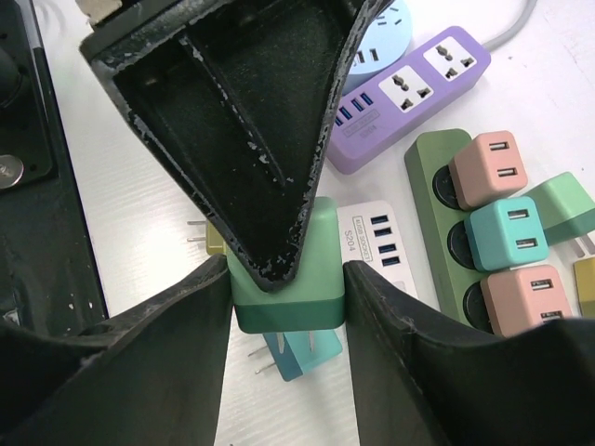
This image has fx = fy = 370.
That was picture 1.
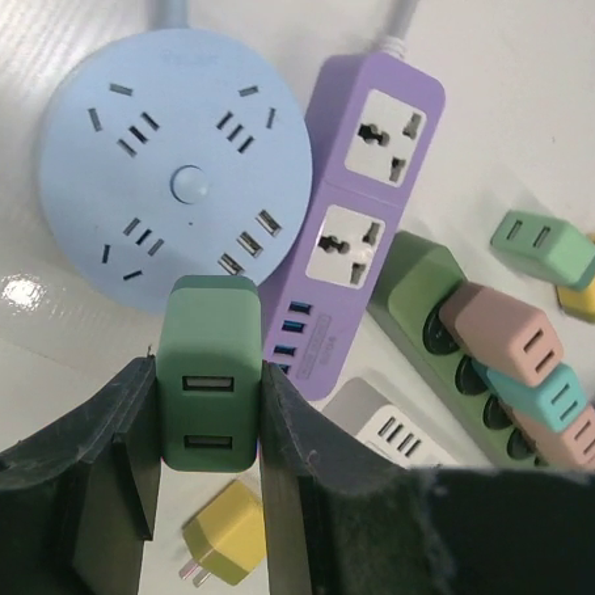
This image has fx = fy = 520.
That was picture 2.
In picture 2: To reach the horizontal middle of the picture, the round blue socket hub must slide right.
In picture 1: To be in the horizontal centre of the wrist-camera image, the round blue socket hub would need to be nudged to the left.
